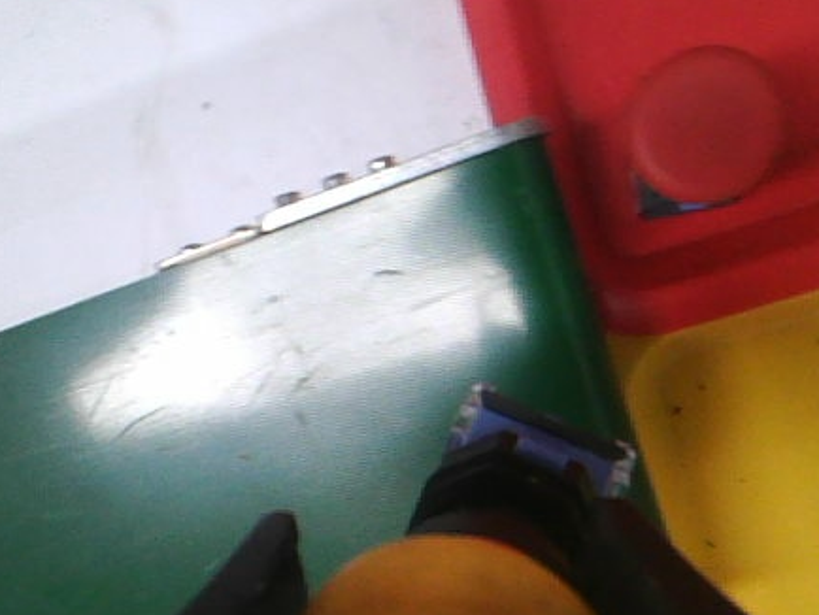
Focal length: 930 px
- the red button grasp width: 3.6 cm.
